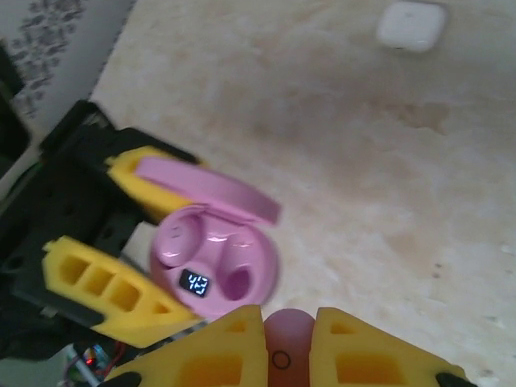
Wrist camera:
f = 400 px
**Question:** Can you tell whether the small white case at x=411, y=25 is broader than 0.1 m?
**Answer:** No.

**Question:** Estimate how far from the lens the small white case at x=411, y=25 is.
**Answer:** Roughly 355 mm.

